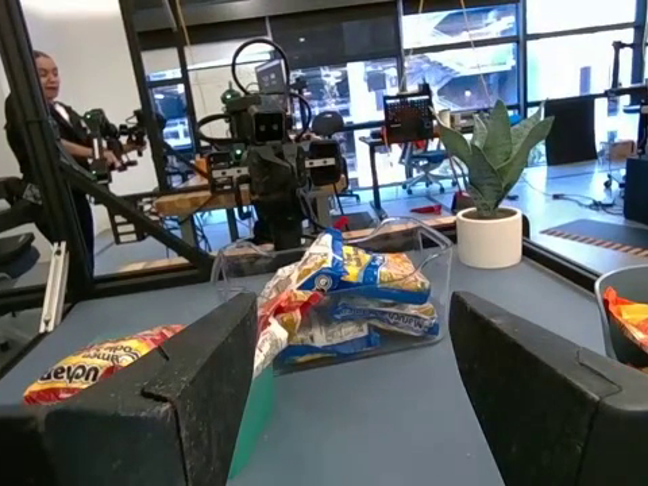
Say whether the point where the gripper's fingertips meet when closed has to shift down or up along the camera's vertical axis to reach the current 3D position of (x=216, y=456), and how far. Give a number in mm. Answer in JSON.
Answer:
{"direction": "down", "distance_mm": 19}

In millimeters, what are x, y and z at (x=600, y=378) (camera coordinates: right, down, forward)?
(41, 20, 65)

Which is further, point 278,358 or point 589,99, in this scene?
point 589,99

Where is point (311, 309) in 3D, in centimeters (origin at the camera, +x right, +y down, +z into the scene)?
(-1.3, 6.9, 45.4)

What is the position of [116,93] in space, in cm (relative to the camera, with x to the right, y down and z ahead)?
(-136.3, -98.1, 288.0)

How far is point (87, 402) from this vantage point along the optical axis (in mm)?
58

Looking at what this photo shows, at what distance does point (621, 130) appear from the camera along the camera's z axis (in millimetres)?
4324

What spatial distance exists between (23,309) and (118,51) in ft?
8.632

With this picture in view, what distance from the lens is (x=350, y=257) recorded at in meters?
0.478

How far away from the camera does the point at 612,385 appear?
6.3cm

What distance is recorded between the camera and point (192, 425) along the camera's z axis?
0.065 meters

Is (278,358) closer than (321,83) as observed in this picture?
Yes

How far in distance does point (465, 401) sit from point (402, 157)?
4.276 m

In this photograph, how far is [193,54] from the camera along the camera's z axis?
4.360 metres

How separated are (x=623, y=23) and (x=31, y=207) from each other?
5.452 meters

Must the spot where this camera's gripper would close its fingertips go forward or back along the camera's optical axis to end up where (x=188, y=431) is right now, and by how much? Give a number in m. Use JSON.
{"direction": "back", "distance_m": 0.046}

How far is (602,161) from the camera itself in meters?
4.587

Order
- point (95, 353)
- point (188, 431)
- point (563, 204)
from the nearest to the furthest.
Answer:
point (188, 431) → point (95, 353) → point (563, 204)

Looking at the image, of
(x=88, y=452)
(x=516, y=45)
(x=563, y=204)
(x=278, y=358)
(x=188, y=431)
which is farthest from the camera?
(x=516, y=45)

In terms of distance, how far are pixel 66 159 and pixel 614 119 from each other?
5.024 meters

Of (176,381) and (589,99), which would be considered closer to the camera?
(176,381)

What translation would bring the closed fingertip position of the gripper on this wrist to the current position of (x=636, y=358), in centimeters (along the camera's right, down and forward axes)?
(18.7, 5.4, 16.7)

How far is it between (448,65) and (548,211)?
182.0 cm

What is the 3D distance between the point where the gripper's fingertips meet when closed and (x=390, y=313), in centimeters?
36.4

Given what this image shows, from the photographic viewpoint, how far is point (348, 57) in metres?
4.474

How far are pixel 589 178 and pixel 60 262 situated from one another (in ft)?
15.979

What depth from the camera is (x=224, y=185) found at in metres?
0.576
